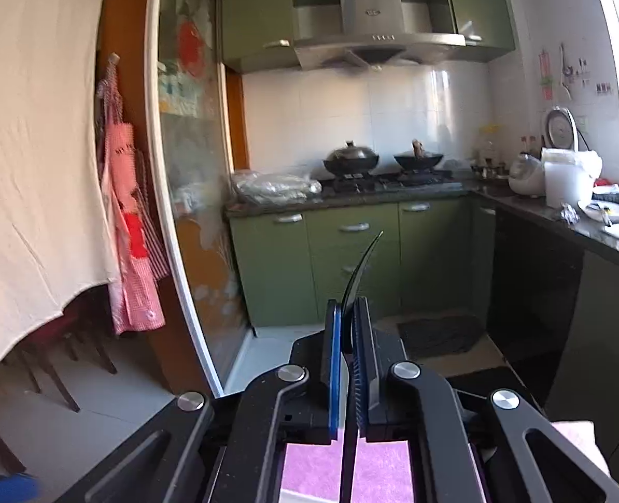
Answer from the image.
Distance from camera to the surface at x=486, y=342: does it exceed 3m?
1) No
2) Yes

1

How far does the surface at x=430, y=364 lie from the point of view of this shot?
1) 0.49m
2) 0.99m
3) 1.41m
4) 0.69m

3

I'm trying to tell which is farther from the camera, the surface at x=546, y=407 or the surface at x=446, y=76.
1) the surface at x=446, y=76
2) the surface at x=546, y=407

1

